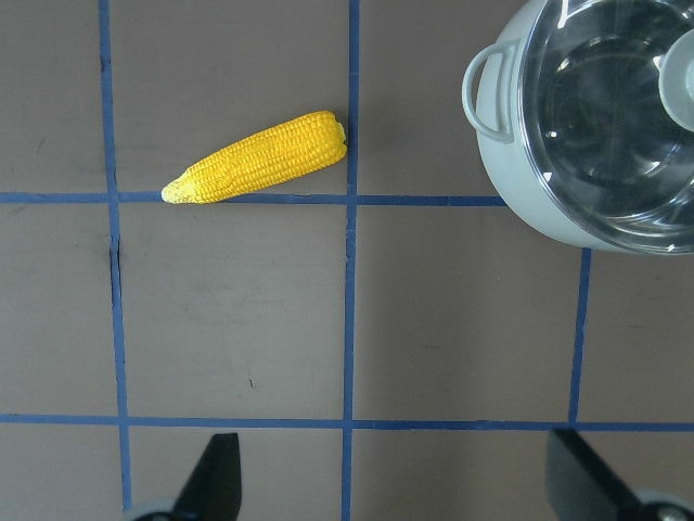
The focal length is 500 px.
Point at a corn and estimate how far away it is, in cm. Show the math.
Position in the image: (307, 143)
Opposite edges: (162, 198), (342, 130)
Span in pixels = √((342 - 162)² + (198 - 130)²) = 192 px
Actual span ≈ 18.5 cm
Distance = focal length · actual span / span in pixels = 500 · 18.5 / 192 = 48.2 cm
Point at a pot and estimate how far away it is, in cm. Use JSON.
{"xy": [591, 122], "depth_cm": 43.4}
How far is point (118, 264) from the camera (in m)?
0.52
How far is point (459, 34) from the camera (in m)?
0.48
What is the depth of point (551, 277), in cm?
51.5
